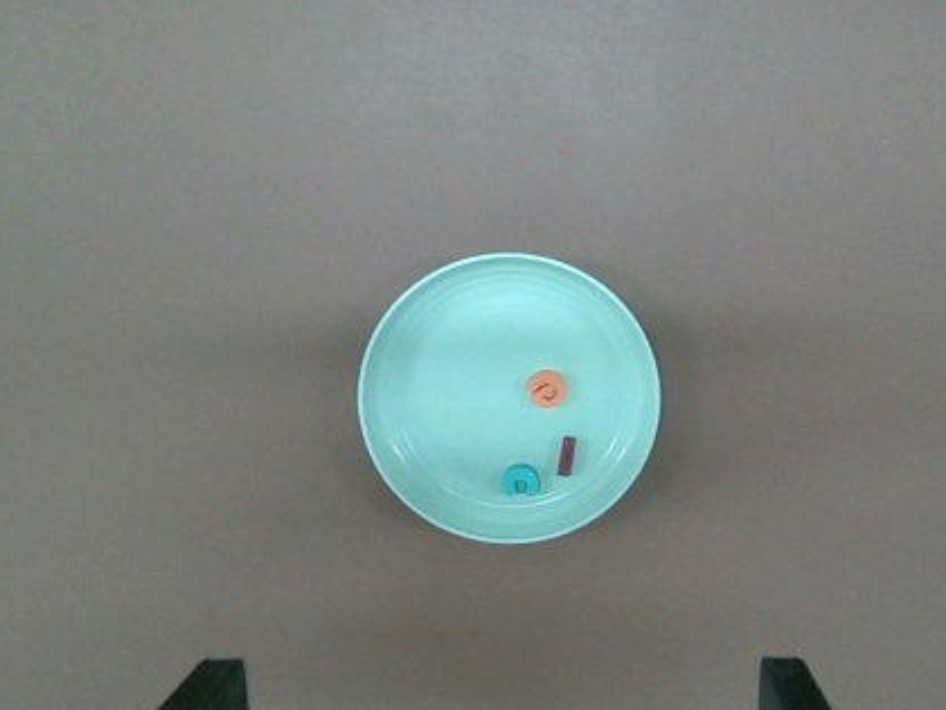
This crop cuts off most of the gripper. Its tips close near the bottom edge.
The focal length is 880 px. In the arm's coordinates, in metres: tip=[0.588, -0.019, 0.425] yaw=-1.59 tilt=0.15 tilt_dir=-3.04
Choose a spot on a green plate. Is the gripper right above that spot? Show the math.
Green plate: at (431, 418)
Where the gripper would land: (533, 293)
Offset right in the picture: about -0.072 m
Offset up in the picture: about -0.083 m
Picture right, in the arm's axes = (cos(yaw), sin(yaw)) = (cos(-1.59), sin(-1.59)) = (-0.019, -1.000)
Picture up, in the arm's axes = (-sin(yaw), cos(yaw)) = (1.000, -0.019)
Move = offset right * picture right + offset up * picture up = -0.072 * (-0.019, -1.000) + (-0.083) * (1.000, -0.019) = (-0.082, 0.074) m
New position = tip + move = (0.588, -0.019) + (-0.082, 0.074) = (0.506, 0.055) m
Length of the move = sqrt((-0.082)^2 + 0.074^2) = 0.110 m
Lined up (within 0.02 m)? 0.110 >= 0.02, so no
